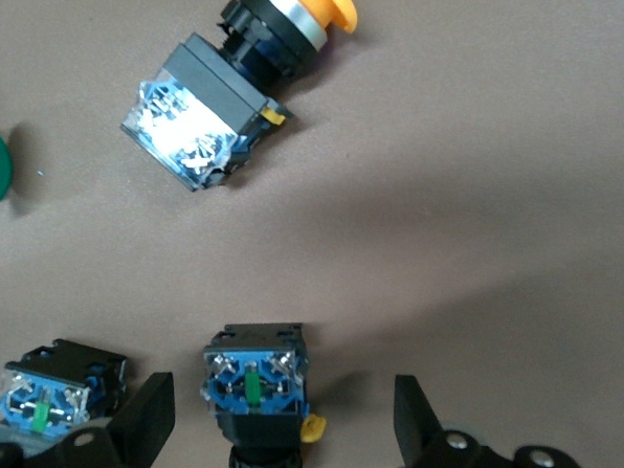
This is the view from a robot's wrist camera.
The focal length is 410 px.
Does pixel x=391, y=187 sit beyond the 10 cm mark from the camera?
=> yes
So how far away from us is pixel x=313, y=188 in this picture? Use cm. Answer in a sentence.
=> The camera depth at pixel x=313, y=188 is 16.2 cm.
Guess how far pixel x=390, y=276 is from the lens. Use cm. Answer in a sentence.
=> The depth of pixel x=390, y=276 is 16.4 cm.
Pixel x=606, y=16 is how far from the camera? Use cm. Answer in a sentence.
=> The z-distance from the camera to pixel x=606, y=16 is 14.5 cm.
